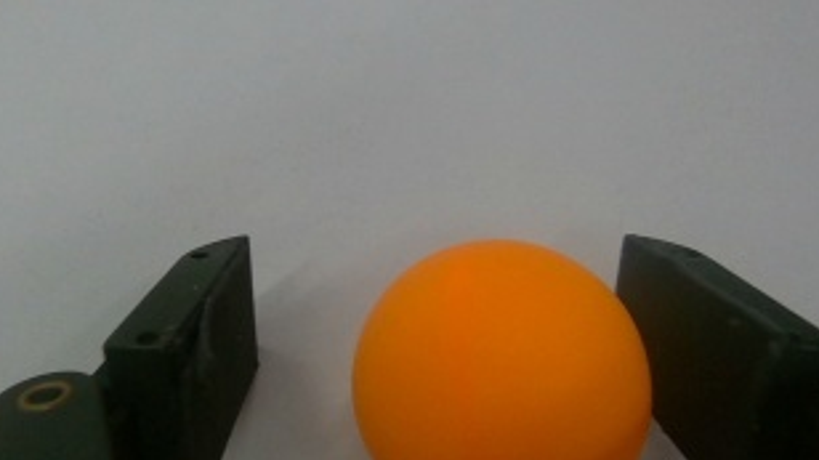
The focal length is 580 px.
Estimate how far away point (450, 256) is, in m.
0.080
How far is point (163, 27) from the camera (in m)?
0.151
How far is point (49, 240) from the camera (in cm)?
12.1
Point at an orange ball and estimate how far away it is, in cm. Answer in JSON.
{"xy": [503, 389], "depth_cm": 6.8}
